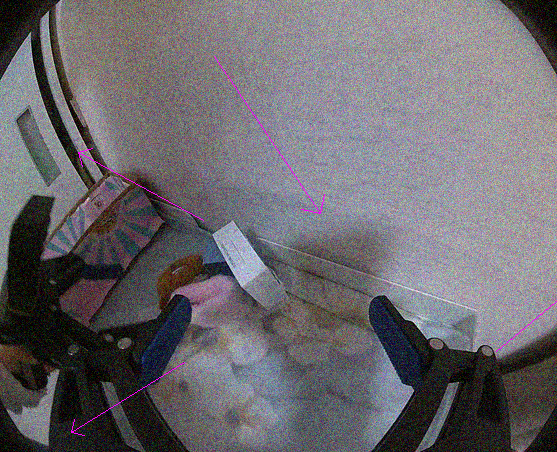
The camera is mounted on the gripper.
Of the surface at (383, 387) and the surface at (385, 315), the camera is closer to the surface at (385, 315).
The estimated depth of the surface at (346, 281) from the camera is 9.1 in.
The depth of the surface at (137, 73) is 5.9 in.
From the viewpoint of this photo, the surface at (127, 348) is 2.2 in away.
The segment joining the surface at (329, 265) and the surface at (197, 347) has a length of 7.1 in.
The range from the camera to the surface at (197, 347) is 8.2 in.
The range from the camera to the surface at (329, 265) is 9.2 in.
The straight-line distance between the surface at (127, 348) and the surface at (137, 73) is 10.3 in.
